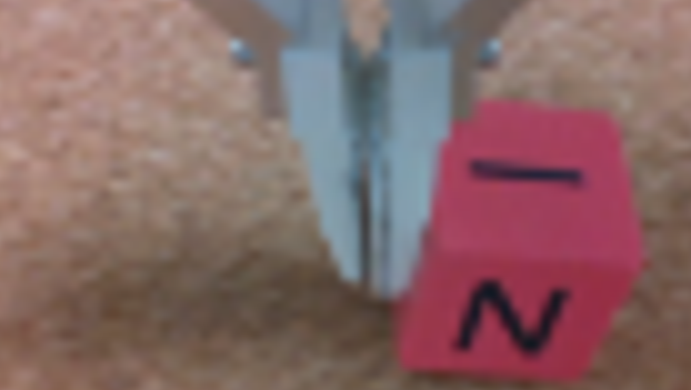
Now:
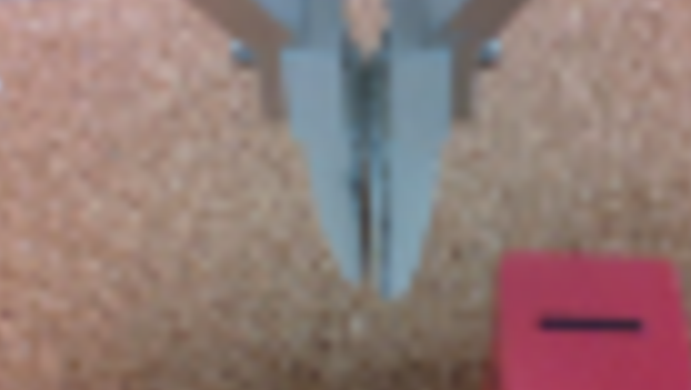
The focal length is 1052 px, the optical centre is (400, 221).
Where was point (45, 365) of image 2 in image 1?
[164, 224]
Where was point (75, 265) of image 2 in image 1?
[187, 127]
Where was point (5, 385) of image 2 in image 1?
[125, 243]
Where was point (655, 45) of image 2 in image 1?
out of view
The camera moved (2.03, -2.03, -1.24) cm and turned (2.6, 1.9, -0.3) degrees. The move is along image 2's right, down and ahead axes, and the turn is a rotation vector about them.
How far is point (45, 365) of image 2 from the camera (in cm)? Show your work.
Same point in image 1: (164, 224)
Lens distortion: small
Corrected for the turn = (164, 224) rotated by (-2.6, -1.9, 0.3) degrees = (127, 271)
Parallax in y = 271 - 365 = -94 px
Pixels from centre = 271 - 221 = 50 px
Depth = (focal length · move down - pixels from centre · move ahead) / parallax = (1052 · (-2.03) - 50 · (-1.24)) / (-94) = (-2135.56 - (-62)) / (-94) = -2073.56 / (-94) = 22.1 cm
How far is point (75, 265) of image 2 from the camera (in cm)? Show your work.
Same point in image 1: (187, 127)
Lens distortion: small
Corrected for the turn = (187, 127) rotated by (-2.6, -1.9, 0.3) degrees = (152, 173)
Parallax in y = 173 - 265 = -92 px
Pixels from centre = 173 - 221 = -48 px
Depth = (focal length · move down - pixels from centre · move ahead) / parallax = (1052 · (-2.03) - (-48) · (-1.24)) / (-92) = (-2135.56 - 59.52) / (-92) = -2195.08 / (-92) = 23.9 cm
